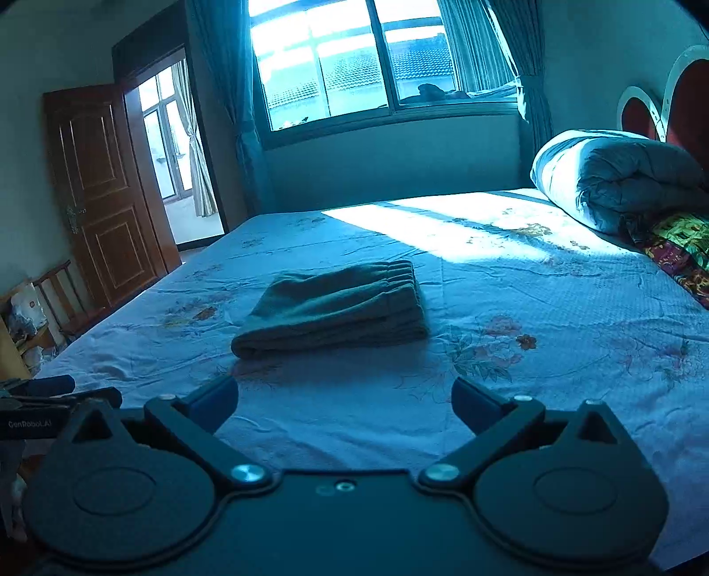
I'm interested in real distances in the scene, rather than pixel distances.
* **Euclidean distance the spot at (375, 120) to the spot at (570, 202):** 129.7 centimeters
* **the spot at (284, 305) depth:** 56.9 centimeters
* **the spot at (560, 441) camera range:** 6.0 centimeters
* **farther object (the spot at (437, 300) | the spot at (237, 181)):** the spot at (237, 181)
* **distance the spot at (437, 300) to the spot at (192, 347):** 44.7 centimeters
* **the spot at (192, 347) or the spot at (570, 202) in front:** the spot at (192, 347)
* **the spot at (375, 120) observed depth:** 167.1 centimeters
